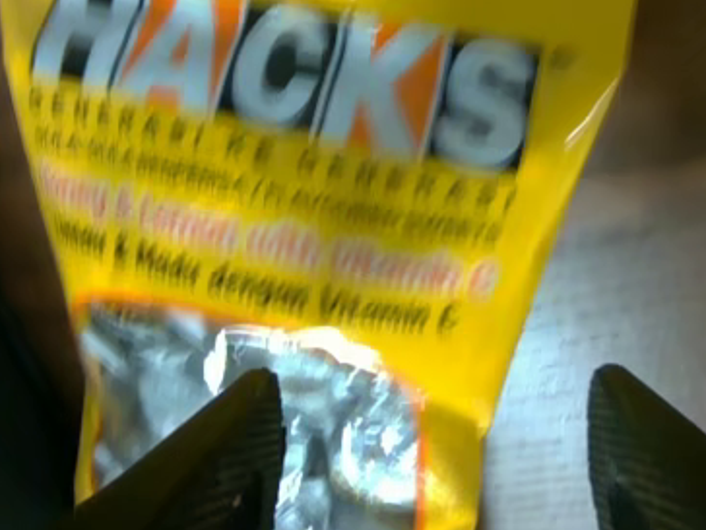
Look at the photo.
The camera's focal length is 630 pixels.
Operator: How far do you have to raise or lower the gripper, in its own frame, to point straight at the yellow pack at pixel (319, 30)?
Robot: Up by 52 mm
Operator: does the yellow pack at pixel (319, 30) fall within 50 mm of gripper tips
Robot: No
